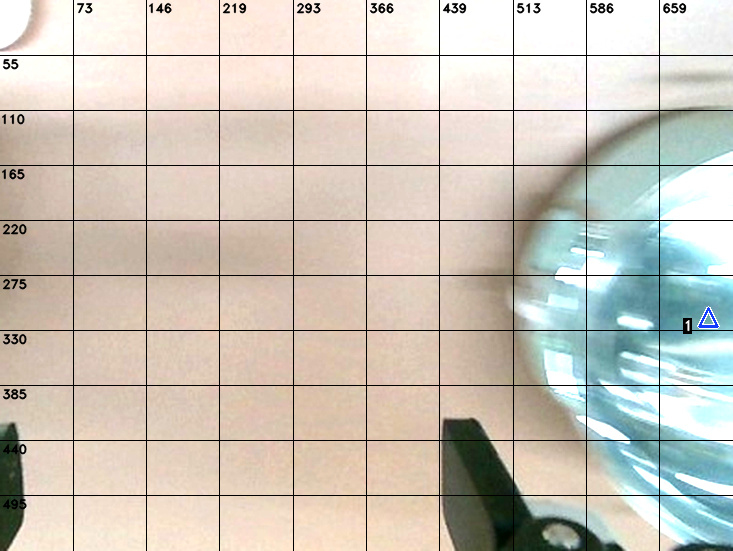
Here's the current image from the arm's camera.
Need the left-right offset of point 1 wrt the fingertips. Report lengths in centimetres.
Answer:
27.9 cm right
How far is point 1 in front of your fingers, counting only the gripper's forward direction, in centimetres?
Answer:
26.8 cm
